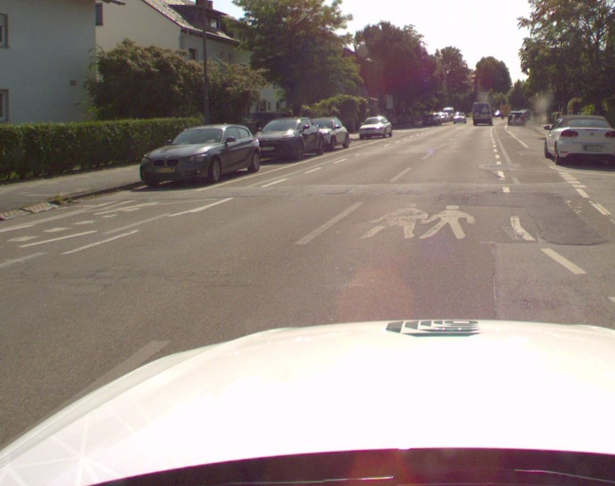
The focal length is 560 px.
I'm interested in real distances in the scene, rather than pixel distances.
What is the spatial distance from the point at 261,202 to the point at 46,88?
58.4ft

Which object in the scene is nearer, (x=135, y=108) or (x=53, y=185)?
(x=53, y=185)

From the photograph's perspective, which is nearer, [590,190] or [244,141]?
[590,190]

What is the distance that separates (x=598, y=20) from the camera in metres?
27.7

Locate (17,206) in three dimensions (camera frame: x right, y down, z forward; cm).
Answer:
(-515, -81, 1182)

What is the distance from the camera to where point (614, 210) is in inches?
297

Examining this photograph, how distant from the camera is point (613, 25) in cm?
2750

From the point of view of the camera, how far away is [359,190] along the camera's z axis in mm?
10946

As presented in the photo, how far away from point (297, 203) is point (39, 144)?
974 cm

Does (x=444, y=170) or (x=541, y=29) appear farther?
(x=541, y=29)

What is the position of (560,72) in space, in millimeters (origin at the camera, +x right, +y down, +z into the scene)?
(15117, -9711, 30558)

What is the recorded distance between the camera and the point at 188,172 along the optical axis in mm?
14087

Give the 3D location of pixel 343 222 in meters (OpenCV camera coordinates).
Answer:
(0.52, -0.27, 7.75)

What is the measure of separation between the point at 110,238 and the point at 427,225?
413cm

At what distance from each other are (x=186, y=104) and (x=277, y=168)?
34.9ft

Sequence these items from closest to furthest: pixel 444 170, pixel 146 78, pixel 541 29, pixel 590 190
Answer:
1. pixel 590 190
2. pixel 444 170
3. pixel 146 78
4. pixel 541 29

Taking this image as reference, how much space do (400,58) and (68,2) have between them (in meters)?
44.1

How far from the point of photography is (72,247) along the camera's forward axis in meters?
7.60

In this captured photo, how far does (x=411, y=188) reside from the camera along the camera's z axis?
10.9 metres

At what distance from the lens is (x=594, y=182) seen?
34.4 feet

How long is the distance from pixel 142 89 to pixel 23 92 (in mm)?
4125

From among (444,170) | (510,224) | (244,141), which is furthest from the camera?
(244,141)

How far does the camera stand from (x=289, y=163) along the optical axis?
1941 centimetres
